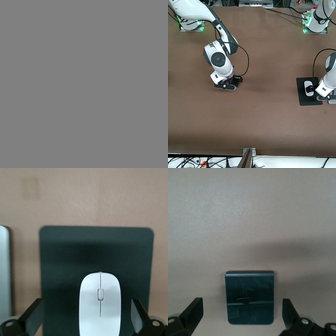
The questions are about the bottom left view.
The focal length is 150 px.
how far should the hand go to the side and up or down to be in front of the mouse at (100, 306)
Give it in centimetres. Answer: 1.5 centimeters to the right and 2.5 centimeters down
what is distance of the mouse at (100, 306) to the camera
Give it in centimetres. Answer: around 20.6 centimeters
